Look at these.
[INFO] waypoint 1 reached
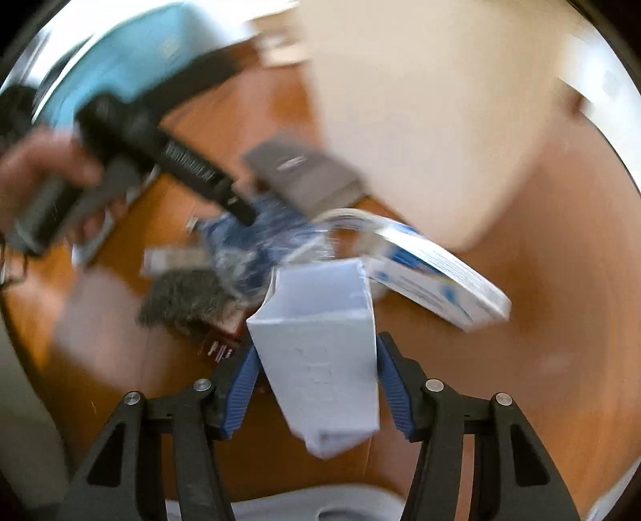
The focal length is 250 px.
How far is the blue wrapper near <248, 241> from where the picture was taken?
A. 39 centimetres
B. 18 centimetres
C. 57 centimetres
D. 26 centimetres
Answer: B. 18 centimetres
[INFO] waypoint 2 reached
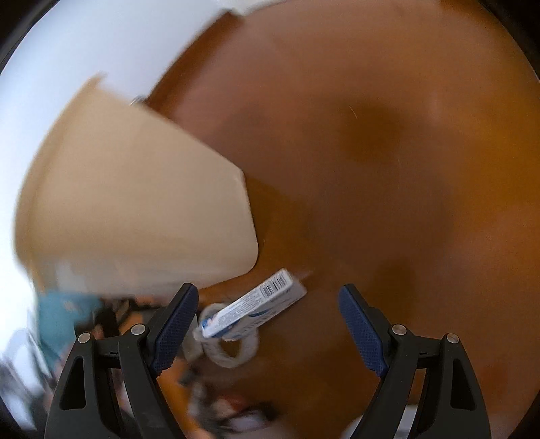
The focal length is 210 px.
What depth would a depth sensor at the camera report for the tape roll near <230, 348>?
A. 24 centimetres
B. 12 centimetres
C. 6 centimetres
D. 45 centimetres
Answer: A. 24 centimetres
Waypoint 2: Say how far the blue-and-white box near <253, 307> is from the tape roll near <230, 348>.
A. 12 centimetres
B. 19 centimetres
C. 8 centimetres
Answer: A. 12 centimetres
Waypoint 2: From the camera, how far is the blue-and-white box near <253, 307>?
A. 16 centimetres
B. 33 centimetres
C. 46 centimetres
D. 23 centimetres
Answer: A. 16 centimetres
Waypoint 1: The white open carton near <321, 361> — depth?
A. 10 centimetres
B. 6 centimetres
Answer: A. 10 centimetres
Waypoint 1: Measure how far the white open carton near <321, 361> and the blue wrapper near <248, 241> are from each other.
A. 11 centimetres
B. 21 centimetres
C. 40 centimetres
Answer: A. 11 centimetres
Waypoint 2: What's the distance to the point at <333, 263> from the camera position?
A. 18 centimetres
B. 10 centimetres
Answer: A. 18 centimetres
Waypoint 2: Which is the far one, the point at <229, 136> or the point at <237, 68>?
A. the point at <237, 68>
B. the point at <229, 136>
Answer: A. the point at <237, 68>
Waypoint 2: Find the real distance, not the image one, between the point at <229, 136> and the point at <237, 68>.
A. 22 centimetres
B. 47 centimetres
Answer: A. 22 centimetres
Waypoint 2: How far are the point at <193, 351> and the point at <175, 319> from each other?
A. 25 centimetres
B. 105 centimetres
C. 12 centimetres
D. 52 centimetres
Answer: A. 25 centimetres
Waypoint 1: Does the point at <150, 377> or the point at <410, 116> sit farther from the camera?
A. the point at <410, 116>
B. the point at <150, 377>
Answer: B. the point at <150, 377>
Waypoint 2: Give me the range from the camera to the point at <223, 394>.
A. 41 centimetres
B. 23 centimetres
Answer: B. 23 centimetres
